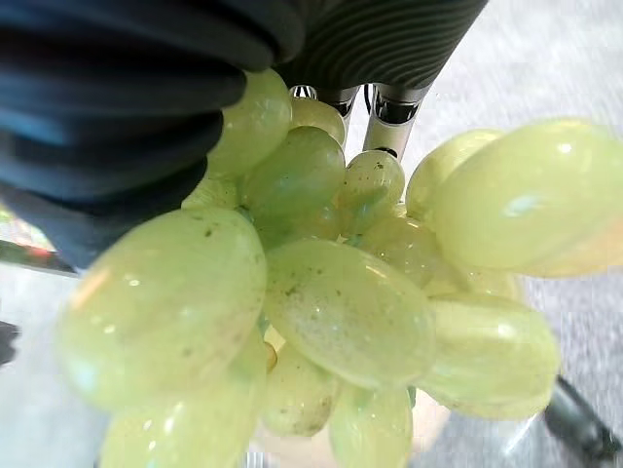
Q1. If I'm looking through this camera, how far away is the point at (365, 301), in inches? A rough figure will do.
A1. 3 inches

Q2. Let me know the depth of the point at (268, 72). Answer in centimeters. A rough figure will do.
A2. 7 centimeters

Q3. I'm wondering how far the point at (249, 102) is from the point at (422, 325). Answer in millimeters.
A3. 64 millimeters

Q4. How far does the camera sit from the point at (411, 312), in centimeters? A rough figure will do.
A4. 7 centimeters

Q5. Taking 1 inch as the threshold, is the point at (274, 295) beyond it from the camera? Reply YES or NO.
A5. YES

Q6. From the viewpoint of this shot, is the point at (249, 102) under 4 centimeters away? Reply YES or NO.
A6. NO

